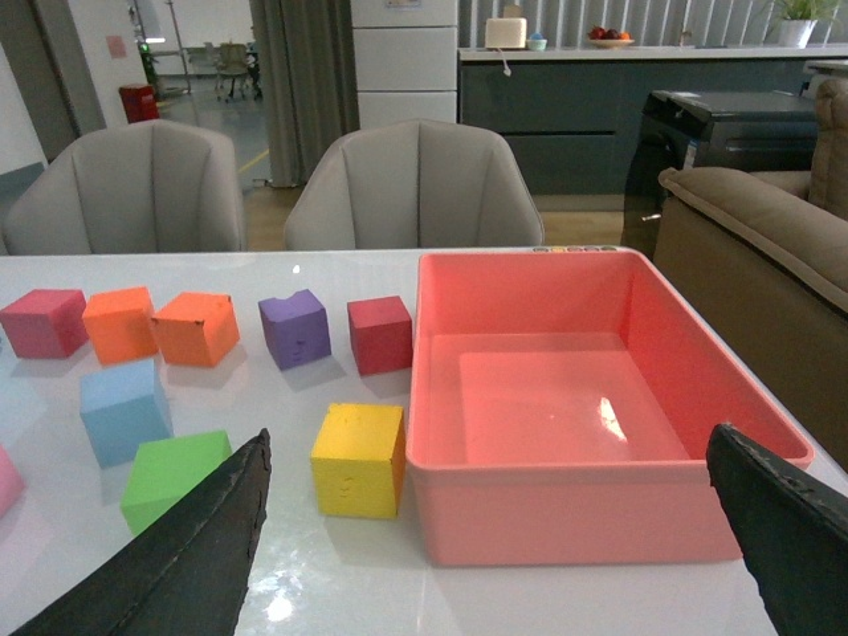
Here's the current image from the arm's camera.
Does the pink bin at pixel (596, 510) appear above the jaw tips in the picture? no
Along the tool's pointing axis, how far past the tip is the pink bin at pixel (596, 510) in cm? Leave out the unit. 14.9
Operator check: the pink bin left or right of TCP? right
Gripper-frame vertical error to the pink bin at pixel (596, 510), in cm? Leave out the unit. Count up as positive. -19.4
